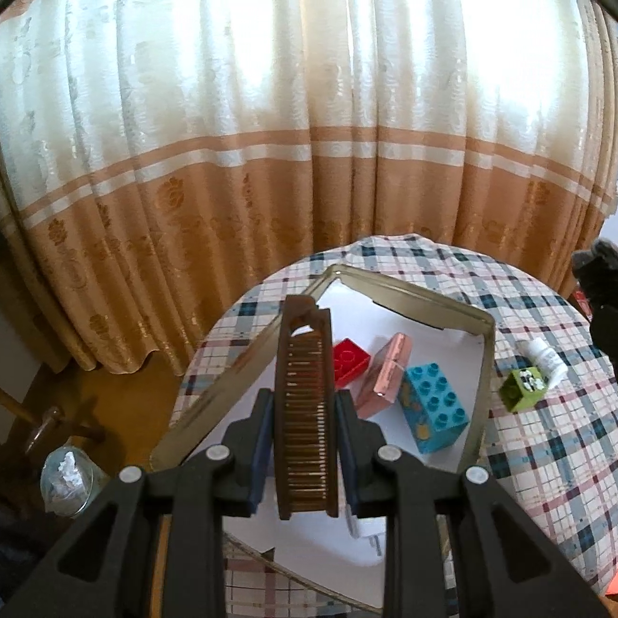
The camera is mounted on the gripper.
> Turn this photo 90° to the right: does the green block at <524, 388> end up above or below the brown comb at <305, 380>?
below
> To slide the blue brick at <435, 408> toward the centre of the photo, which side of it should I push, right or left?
right
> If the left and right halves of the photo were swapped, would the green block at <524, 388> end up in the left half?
yes
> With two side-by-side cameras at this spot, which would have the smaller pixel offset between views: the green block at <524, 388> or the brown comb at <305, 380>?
the green block
